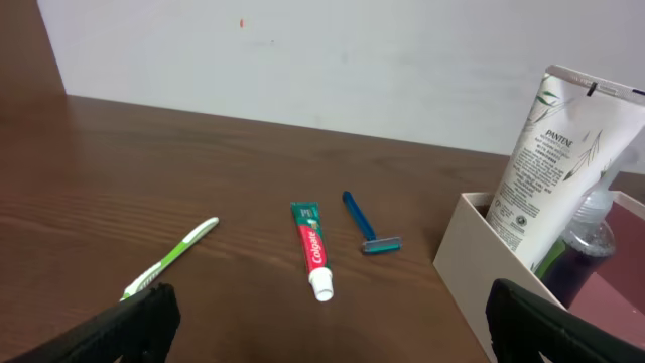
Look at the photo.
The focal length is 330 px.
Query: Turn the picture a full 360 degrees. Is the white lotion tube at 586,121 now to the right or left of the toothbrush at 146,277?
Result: Right
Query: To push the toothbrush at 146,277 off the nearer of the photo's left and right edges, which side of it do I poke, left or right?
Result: Right
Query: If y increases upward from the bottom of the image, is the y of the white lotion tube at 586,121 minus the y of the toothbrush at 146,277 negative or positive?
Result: Positive
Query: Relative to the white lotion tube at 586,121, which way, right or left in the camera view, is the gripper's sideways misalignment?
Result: Left
